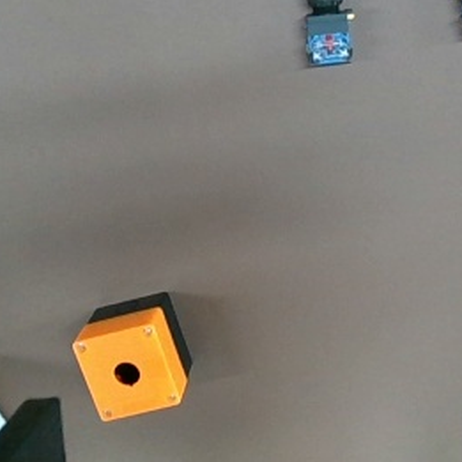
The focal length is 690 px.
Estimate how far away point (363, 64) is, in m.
0.564
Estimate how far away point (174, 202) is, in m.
0.596
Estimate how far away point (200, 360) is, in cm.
63.4
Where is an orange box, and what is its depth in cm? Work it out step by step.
Pixel: (131, 349)
Endpoints: (115, 305), (152, 410)
Apparent size = √((152 − 115)² + (410 − 305)²) = 111 px
Actual size ≈ 9.7 cm
Distance from the camera = focal length × actual size ÷ apparent size = 690 × 9.7 ÷ 111 = 60.3 cm
